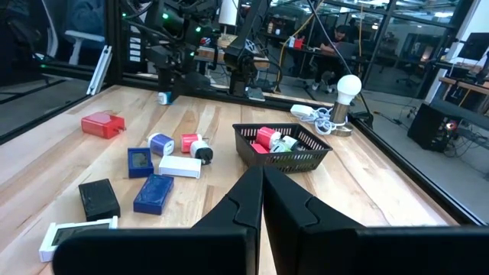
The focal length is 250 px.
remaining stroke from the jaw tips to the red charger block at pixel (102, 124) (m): 0.322
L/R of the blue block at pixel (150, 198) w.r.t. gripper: left
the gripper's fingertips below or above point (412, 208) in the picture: above
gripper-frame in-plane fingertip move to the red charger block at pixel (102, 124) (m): left by 0.261, then down by 0.076
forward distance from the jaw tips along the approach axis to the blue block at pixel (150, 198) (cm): 16.4
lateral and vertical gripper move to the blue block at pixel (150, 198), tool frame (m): left by 0.127, then down by 0.122
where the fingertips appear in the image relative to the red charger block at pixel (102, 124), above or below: below
